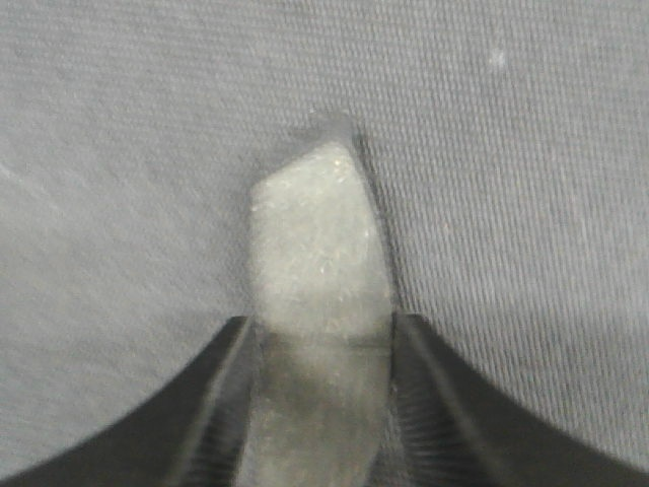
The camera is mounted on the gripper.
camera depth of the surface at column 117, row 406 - 159 millimeters.
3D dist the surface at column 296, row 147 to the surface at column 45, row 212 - 81 millimeters.
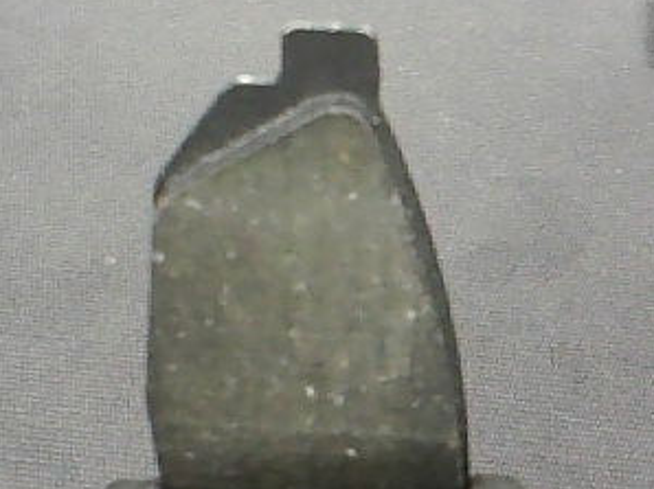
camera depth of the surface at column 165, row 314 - 116 millimeters.
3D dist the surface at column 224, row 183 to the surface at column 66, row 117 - 406 millimeters.
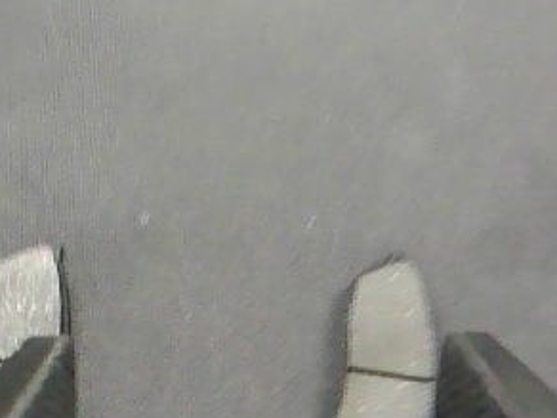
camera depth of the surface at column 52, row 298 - 376 millimeters.
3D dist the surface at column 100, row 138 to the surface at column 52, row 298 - 82 millimeters.
